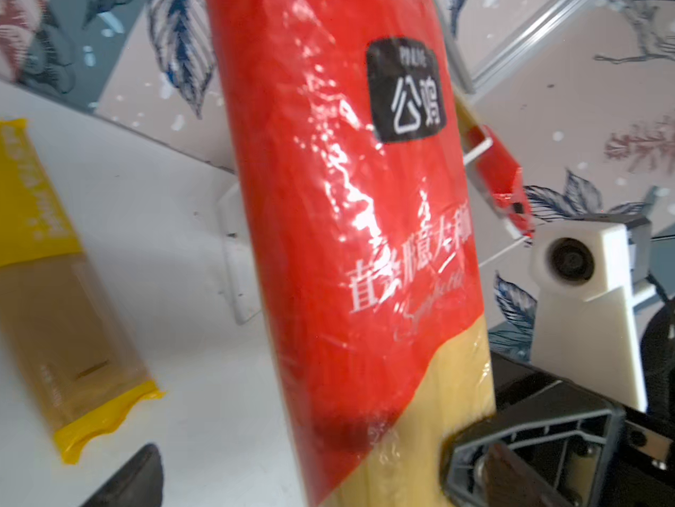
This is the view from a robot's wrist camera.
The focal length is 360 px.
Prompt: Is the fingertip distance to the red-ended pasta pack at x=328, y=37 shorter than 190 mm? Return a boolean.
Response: true

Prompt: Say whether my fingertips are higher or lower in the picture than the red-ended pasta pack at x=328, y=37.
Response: lower

